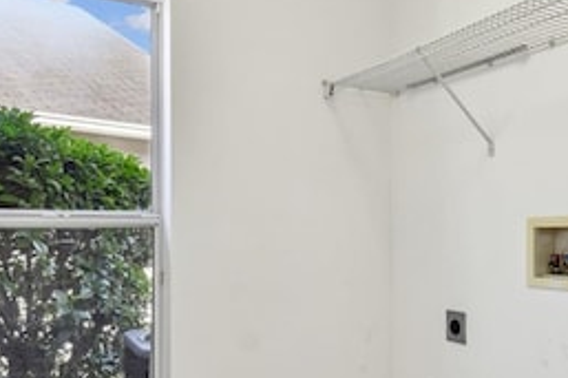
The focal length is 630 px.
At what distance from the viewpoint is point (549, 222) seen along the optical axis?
1840 millimetres

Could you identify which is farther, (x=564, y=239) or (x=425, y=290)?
(x=425, y=290)

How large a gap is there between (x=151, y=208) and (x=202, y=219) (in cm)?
19

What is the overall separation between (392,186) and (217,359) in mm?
1006

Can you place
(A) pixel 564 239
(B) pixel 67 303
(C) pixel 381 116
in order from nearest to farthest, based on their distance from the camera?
(A) pixel 564 239
(B) pixel 67 303
(C) pixel 381 116

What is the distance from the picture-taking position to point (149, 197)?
2.42m

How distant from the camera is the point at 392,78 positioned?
2.48 metres

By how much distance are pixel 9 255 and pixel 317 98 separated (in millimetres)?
1219

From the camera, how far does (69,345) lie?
2274mm

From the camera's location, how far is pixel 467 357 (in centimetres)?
220

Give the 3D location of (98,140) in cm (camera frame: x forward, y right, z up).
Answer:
(237, -62, 16)

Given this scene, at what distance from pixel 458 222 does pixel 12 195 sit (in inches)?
59.2

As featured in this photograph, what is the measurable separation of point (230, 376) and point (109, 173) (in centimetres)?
85

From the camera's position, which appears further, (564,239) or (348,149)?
(348,149)

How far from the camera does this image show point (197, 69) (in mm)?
2421

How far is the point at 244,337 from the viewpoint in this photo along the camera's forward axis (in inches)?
95.1

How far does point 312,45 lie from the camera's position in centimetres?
261

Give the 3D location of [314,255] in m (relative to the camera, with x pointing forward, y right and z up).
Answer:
(2.56, 0.14, -0.27)

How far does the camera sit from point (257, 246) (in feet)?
8.09

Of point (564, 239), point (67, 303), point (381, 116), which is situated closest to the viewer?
point (564, 239)

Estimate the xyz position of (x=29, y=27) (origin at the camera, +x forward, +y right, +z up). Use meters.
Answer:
(2.32, -0.80, 0.52)

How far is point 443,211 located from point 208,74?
1.01 metres
